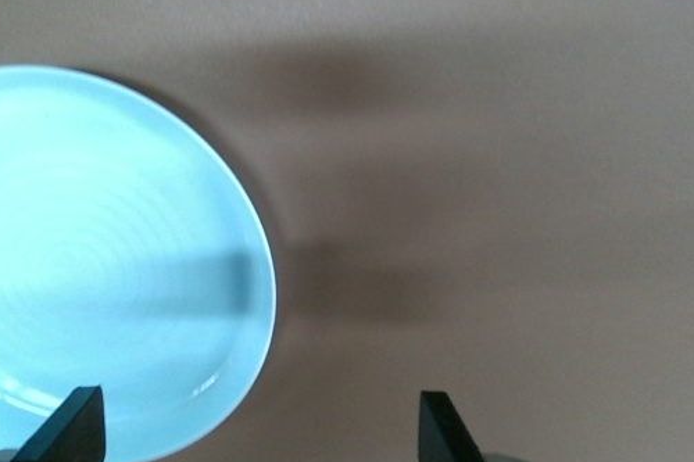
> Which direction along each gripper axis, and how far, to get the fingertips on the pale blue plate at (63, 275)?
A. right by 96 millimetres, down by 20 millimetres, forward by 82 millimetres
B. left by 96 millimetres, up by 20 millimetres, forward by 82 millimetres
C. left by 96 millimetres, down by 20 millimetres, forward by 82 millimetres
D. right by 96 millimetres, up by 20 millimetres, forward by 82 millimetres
B
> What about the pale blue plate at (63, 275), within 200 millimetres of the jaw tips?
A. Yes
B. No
A
